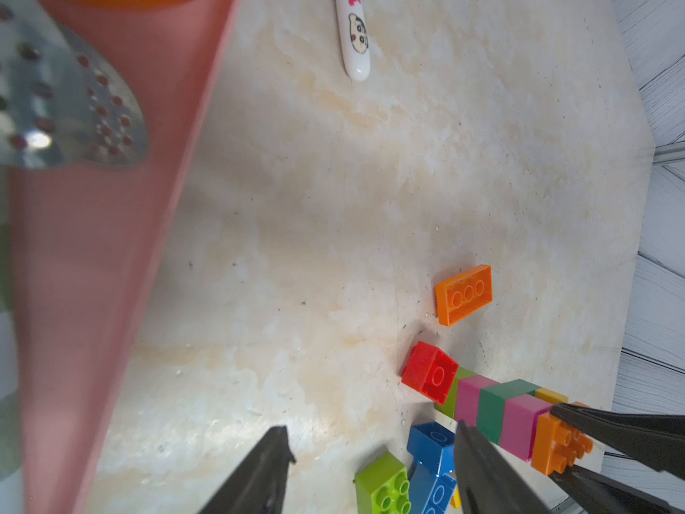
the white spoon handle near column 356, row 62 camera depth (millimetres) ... 164
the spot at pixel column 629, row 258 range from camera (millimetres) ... 554
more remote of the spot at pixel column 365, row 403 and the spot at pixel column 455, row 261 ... spot at pixel column 455, row 261
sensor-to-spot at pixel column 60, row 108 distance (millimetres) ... 68
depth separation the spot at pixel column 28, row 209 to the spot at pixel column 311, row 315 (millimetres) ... 61
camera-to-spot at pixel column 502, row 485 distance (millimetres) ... 60
